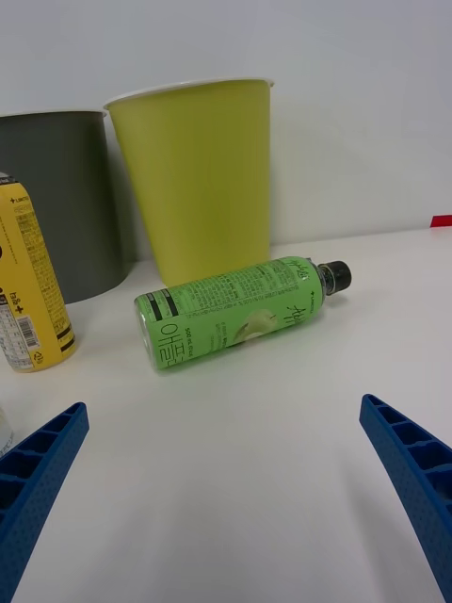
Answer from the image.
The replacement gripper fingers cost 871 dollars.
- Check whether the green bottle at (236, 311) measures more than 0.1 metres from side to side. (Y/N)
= N.
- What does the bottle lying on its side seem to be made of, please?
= It seems to be made of plastic, with a printed wrap around it.
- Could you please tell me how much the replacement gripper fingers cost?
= 871 dollars
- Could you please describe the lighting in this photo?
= The scene is evenly lit, with soft shadows on the white surface.
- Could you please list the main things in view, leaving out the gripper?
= Two bins, a green bottle, a yellow container
